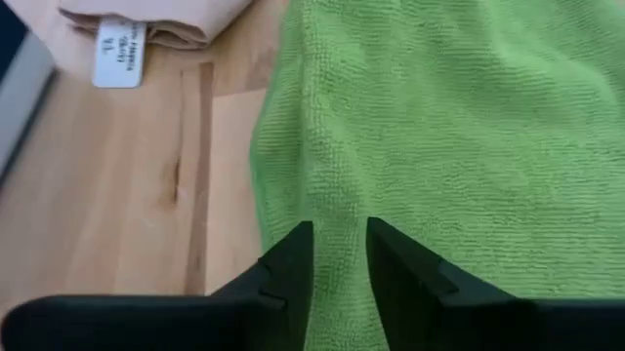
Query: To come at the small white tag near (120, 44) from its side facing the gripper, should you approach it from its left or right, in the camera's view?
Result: right
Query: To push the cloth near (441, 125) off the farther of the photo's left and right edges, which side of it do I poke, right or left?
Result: right
